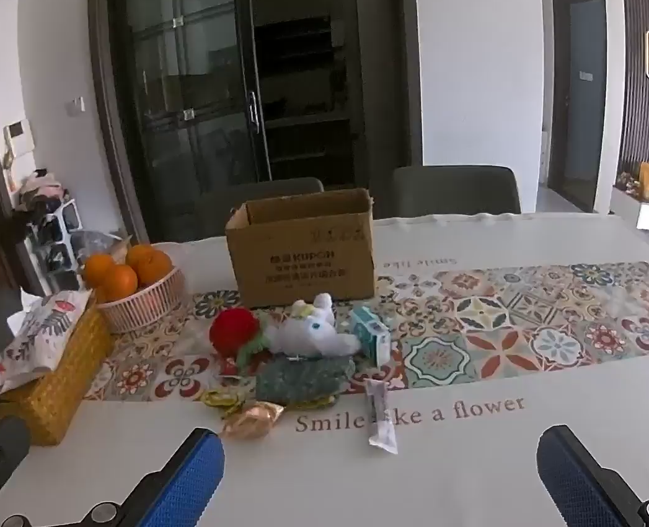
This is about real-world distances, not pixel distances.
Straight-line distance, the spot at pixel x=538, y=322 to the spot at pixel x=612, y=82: 291.1 cm.
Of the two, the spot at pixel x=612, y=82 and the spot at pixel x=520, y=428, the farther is the spot at pixel x=612, y=82.
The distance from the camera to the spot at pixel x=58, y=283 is 185.5 cm.
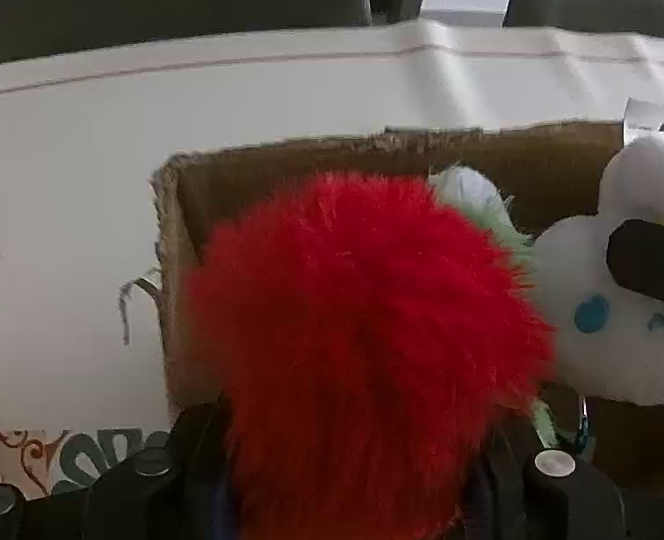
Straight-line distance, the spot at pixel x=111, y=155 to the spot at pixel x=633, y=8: 53.3 cm.
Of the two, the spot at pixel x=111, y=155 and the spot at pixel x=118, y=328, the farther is the spot at pixel x=111, y=155.
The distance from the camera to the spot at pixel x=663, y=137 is 12.1 cm.
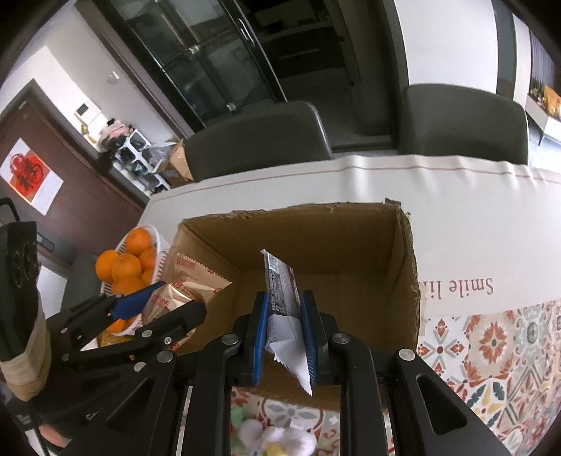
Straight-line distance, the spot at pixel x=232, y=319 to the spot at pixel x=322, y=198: 25.2 cm.
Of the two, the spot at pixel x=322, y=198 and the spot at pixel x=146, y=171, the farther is the spot at pixel x=146, y=171.
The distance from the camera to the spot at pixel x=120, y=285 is 29.3 cm.
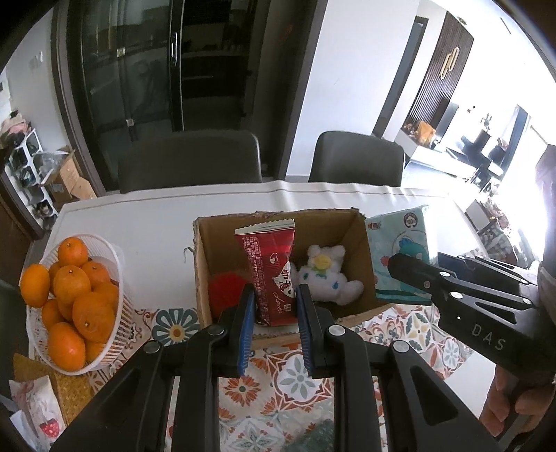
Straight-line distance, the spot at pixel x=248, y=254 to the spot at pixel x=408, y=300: 12.8 cm.
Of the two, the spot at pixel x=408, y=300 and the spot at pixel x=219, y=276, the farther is the spot at pixel x=219, y=276.
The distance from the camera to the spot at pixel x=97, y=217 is 39.2 cm.
